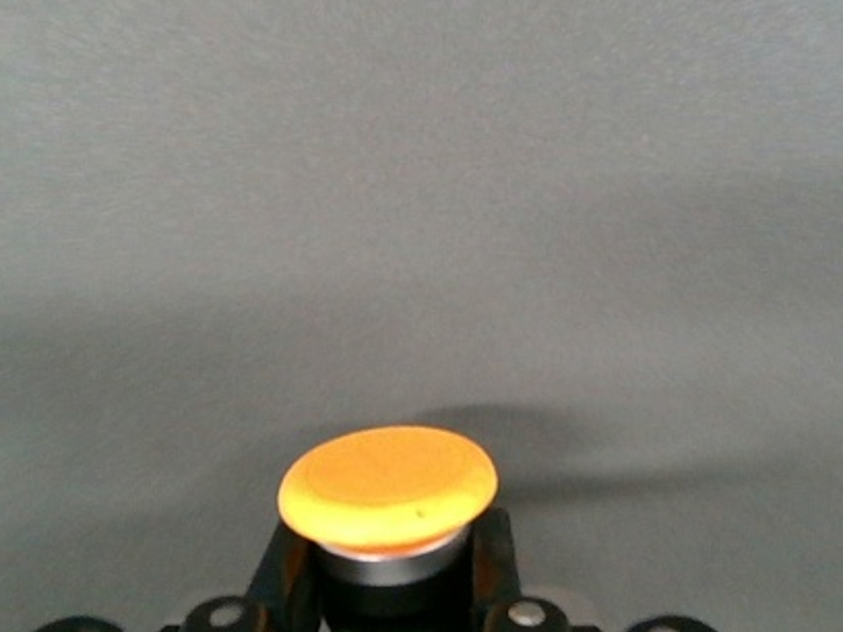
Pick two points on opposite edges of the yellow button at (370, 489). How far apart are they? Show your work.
Real span ≈ 3.9 cm
Opposite edges: (279, 489), (496, 489)
Span in the image = 496 − 279 = 217 px
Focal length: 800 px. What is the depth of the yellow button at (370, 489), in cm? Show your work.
Distance from the camera = focal length × real span / span in the image = 800 × 3.9 / 217 = 14.4 cm
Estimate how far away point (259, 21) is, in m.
0.168
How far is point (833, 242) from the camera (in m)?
0.173
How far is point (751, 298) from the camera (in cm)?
17.6
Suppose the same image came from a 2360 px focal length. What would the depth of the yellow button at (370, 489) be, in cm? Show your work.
Distance from the camera = focal length × real span / span in the image = 2360 × 3.9 / 217 = 42.4 cm
